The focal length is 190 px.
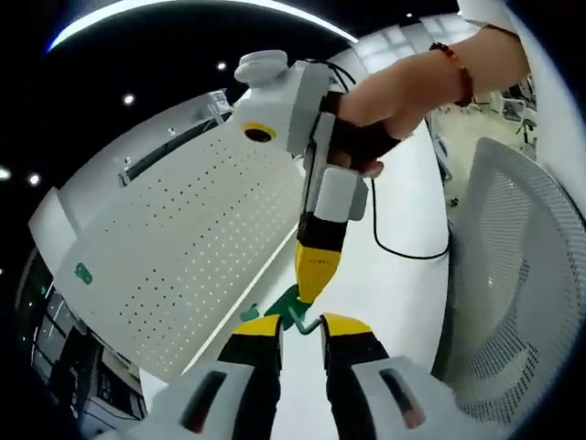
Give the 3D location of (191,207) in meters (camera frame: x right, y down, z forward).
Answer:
(-0.230, -0.036, 0.373)

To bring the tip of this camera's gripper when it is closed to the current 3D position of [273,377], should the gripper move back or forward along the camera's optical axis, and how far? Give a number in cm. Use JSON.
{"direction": "back", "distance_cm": 7.2}

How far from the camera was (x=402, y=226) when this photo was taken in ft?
1.140

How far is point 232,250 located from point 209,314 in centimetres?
16.4

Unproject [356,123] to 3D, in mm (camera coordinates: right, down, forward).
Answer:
(42, -72, 121)

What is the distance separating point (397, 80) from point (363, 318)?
0.288 m

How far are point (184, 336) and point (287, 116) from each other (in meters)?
0.452

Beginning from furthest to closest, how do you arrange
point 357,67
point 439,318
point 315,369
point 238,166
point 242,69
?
point 357,67
point 238,166
point 315,369
point 439,318
point 242,69

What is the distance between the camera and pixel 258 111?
11.6 centimetres

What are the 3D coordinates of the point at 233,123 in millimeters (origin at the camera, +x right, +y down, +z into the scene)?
(-174, -273, 453)

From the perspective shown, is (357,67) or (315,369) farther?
(357,67)

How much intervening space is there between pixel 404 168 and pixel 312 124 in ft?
1.728

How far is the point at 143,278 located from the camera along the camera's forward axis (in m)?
0.281

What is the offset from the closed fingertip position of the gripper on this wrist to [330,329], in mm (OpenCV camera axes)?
(19, 1, -40)

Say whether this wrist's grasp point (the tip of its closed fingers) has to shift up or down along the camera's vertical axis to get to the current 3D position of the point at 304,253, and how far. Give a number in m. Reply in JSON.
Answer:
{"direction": "up", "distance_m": 0.032}

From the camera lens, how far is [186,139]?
230.0 cm

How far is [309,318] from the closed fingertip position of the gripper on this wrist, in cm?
20.7

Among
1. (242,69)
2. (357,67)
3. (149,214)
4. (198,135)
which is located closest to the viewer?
(242,69)

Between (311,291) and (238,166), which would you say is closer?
(311,291)

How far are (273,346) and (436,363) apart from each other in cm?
21.8

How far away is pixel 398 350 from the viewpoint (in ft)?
0.585

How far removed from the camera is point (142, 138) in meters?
1.958

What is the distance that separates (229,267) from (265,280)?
0.305 ft

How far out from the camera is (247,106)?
4.52 inches

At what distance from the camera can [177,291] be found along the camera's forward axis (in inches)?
13.00

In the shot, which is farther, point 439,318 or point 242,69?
point 439,318

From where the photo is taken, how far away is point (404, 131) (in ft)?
0.460
